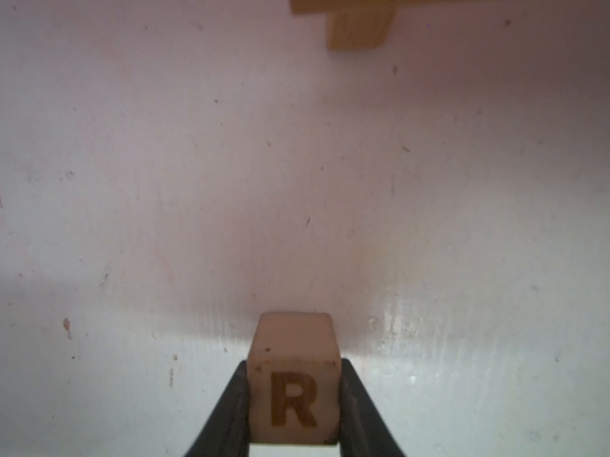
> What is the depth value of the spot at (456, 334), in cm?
~10.7 cm
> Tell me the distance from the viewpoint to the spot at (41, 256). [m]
~0.115 m
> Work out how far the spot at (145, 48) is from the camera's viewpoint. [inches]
~3.7 in
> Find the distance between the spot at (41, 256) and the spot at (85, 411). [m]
~0.079 m
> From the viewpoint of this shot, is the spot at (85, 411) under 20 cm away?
yes
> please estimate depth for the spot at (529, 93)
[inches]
~3.4 in
